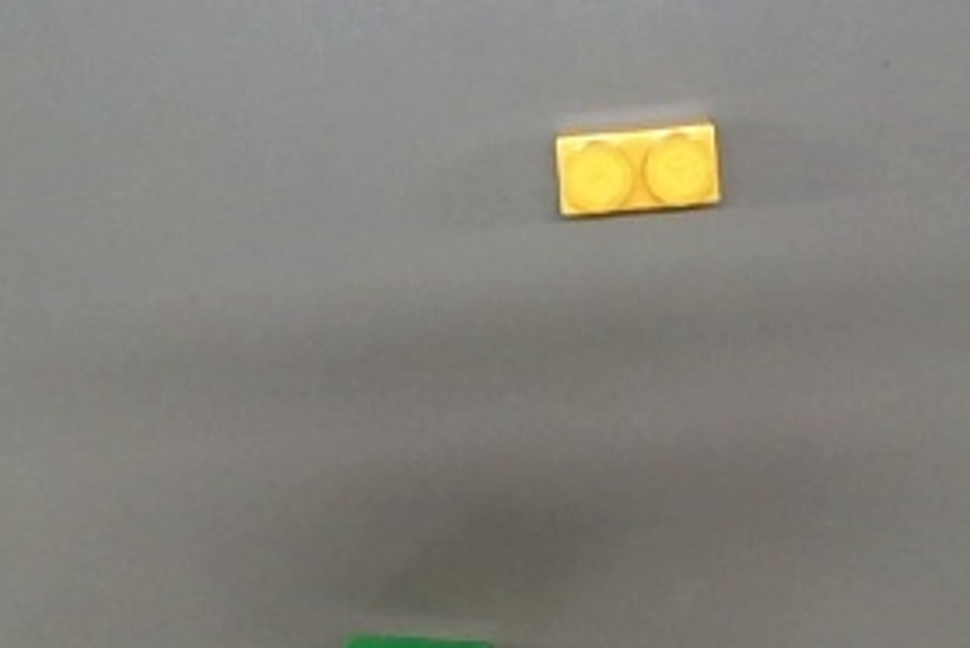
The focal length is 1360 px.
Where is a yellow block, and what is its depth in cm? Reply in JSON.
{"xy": [649, 169], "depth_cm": 52.9}
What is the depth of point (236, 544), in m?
0.590
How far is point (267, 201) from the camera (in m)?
0.569
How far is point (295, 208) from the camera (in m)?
0.570
